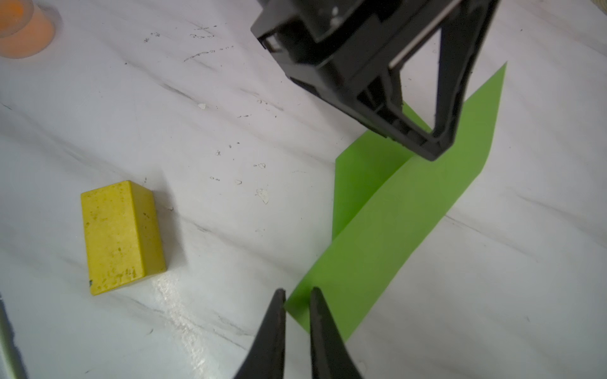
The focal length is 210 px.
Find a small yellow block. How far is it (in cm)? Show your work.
Pixel: (125, 257)
Endpoints: (111, 185), (128, 282)
Size in pixels = √((128 - 111)² + (282 - 185)²) = 98 px
Real size ≈ 5.8 cm
Distance from the camera = focal length × real size / size in pixels = 210 × 5.8 / 98 = 12.4 cm
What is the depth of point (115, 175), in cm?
16.6
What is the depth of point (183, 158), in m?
0.176
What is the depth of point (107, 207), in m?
0.132
